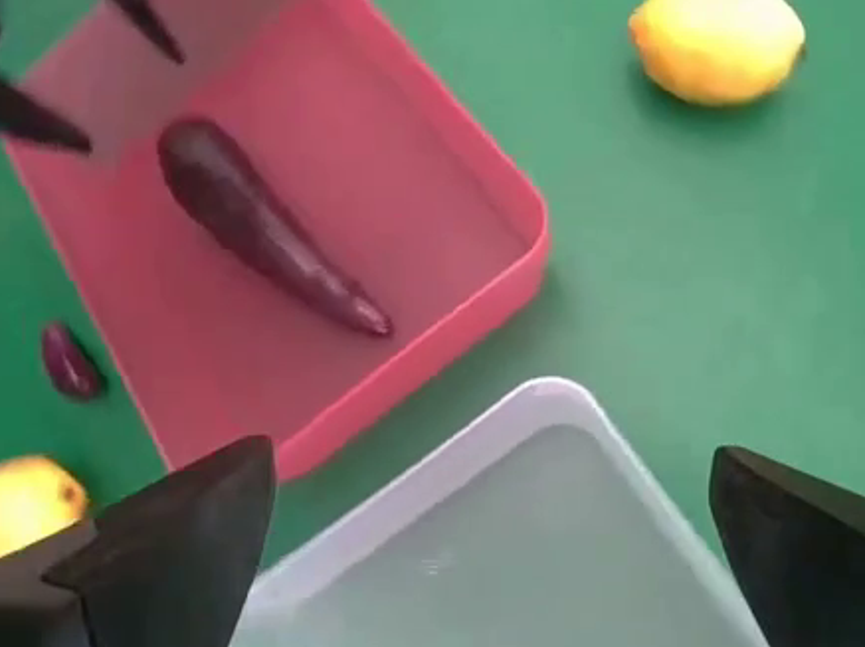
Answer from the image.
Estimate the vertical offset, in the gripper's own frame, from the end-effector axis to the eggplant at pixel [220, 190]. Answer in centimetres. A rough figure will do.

The up/down move of the end effector in its own frame that lines it up with the eggplant at pixel [220, 190] is 2 cm up.

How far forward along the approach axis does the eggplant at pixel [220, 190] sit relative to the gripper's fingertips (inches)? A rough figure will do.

I'd say 9 in.

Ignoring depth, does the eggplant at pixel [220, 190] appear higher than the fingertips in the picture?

Yes.

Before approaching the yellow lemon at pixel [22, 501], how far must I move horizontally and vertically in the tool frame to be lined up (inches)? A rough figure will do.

The sideways and vertical offset from the gripper's axis to the yellow lemon at pixel [22, 501] is 8 in to the left and 5 in down.

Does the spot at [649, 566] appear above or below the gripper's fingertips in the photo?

The spot at [649, 566] appears below the gripper's fingertips in the photo.

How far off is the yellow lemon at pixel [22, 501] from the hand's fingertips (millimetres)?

Around 296 mm to the yellow lemon at pixel [22, 501].

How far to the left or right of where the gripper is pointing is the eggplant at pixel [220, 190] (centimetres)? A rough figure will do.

12 cm to the left to line up with the eggplant at pixel [220, 190].

